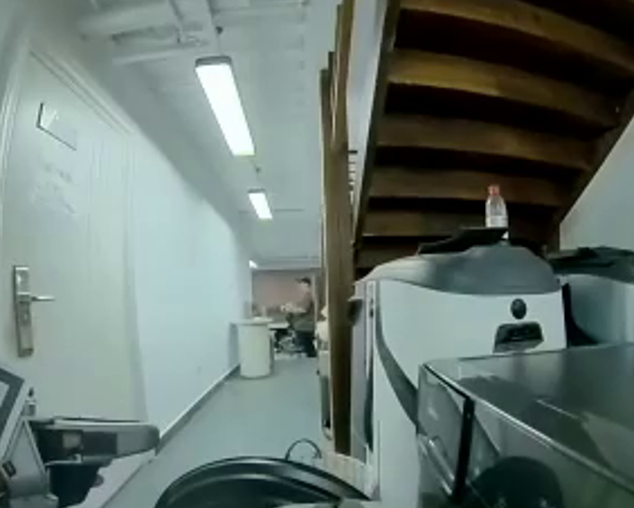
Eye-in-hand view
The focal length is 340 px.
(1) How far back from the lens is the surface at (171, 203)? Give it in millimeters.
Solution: about 2762 mm
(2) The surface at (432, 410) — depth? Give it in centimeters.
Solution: about 40.7 cm
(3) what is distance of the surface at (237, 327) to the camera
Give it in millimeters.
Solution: about 4359 mm
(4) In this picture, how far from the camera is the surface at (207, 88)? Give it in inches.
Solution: about 78.8 in
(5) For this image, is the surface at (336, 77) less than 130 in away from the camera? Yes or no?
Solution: yes
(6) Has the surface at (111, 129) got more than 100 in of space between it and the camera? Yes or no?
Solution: no
